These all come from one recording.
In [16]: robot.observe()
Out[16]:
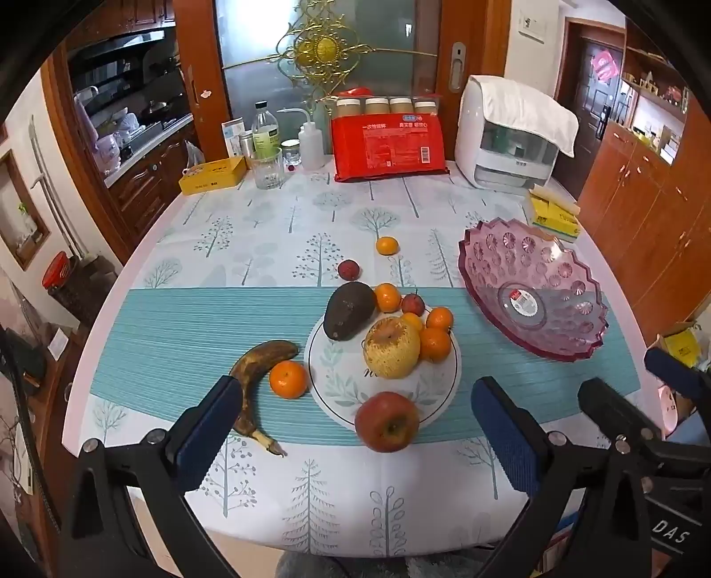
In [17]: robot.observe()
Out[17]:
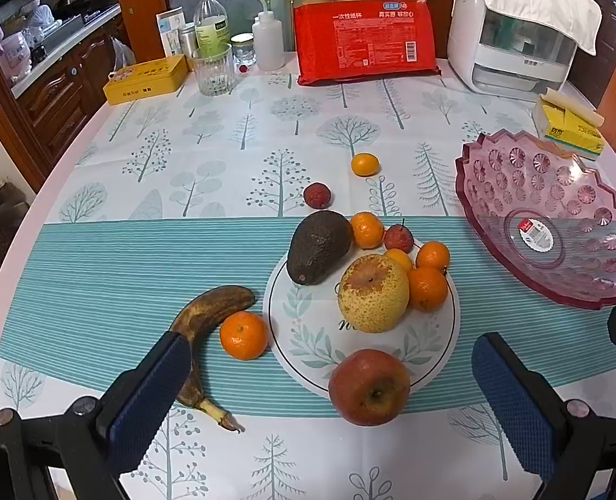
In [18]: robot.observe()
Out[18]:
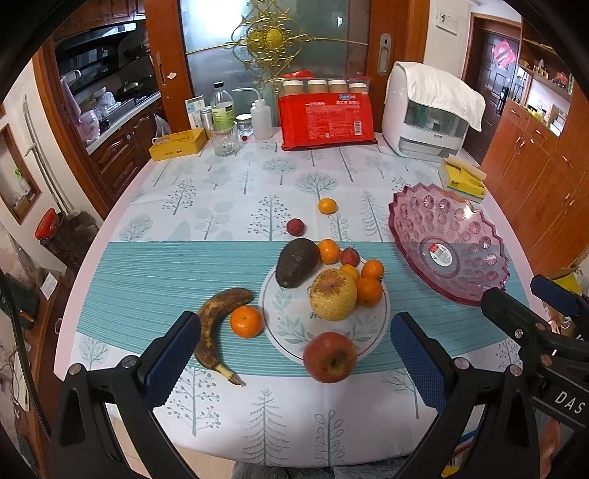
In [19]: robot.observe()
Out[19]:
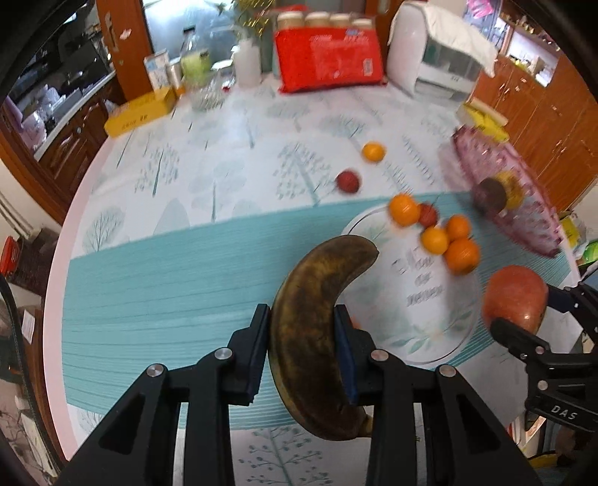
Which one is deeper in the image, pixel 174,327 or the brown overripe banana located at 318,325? Pixel 174,327
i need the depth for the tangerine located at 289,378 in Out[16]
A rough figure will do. 0.29 m
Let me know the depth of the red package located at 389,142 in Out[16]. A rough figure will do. 0.55 m
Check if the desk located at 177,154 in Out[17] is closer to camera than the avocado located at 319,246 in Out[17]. No
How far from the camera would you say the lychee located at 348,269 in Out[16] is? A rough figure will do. 0.40 m
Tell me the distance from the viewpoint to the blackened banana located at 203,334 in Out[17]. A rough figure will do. 0.31 m
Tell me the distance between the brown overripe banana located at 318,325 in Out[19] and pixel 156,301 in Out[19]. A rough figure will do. 0.20 m
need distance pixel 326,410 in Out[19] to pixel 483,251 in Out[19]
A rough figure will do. 0.31 m
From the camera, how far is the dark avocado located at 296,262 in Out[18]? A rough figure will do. 0.32 m
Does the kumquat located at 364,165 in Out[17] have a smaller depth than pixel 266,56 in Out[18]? Yes
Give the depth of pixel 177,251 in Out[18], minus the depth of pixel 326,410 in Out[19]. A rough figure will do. 0.31 m
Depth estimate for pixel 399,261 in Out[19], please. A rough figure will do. 0.24 m
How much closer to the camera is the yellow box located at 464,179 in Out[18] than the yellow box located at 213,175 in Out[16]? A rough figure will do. 0.14 m
